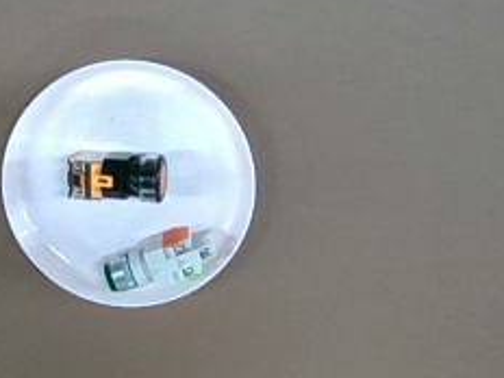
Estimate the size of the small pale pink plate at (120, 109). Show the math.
True span ≈ 18.7 cm
Edges: (1, 184), (257, 184)
Span in the image = 257 - 1 = 256 px
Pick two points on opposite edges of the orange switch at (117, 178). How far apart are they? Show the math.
True span ≈ 7.0 cm
Edges: (68, 178), (166, 178)
Span in the image = 166 - 68 = 98 px
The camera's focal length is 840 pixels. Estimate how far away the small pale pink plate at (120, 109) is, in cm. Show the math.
Distance from the camera = focal length * true span / span in the image = 840 * 18.7 / 256 = 61.4 cm
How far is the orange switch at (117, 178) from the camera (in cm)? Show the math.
Distance from the camera = focal length * true span / span in the image = 840 * 7.0 / 98 = 60.0 cm
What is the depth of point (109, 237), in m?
0.635
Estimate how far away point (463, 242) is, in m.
0.630
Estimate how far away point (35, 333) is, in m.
0.662
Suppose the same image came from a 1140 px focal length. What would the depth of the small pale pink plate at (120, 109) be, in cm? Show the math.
Distance from the camera = focal length * true span / span in the image = 1140 * 18.7 / 256 = 83.3 cm
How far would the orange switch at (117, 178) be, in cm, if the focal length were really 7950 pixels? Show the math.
Distance from the camera = focal length * true span / span in the image = 7950 * 7.0 / 98 = 567.9 cm
